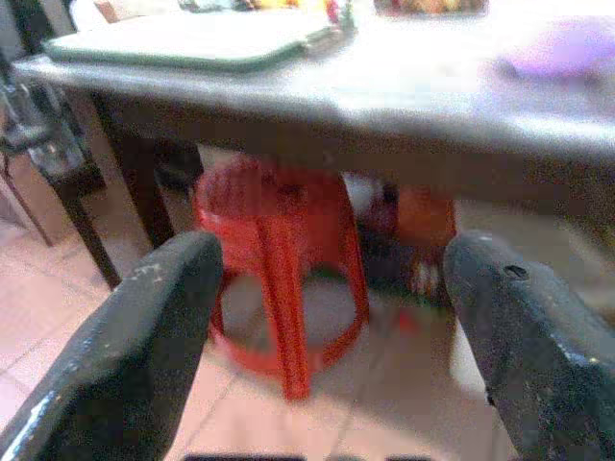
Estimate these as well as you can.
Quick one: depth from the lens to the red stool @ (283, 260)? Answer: Around 65.6 centimetres.
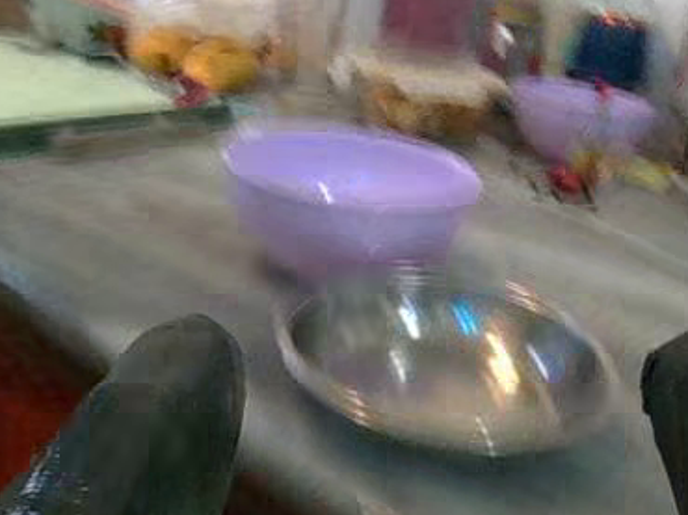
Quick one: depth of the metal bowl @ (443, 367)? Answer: Around 33.5 centimetres.
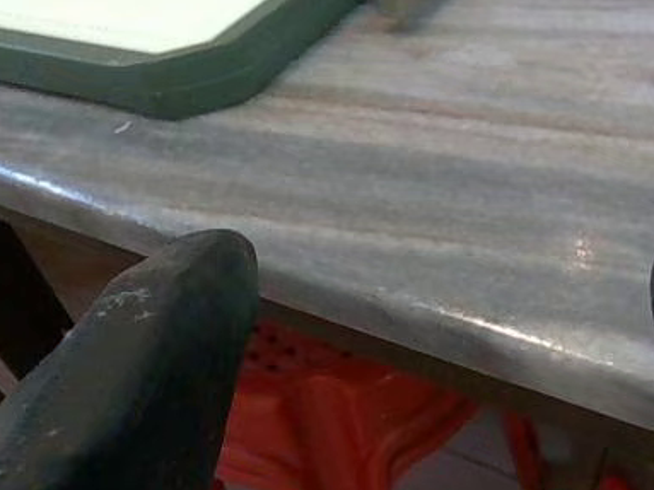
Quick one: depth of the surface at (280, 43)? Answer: Around 25.0 centimetres.
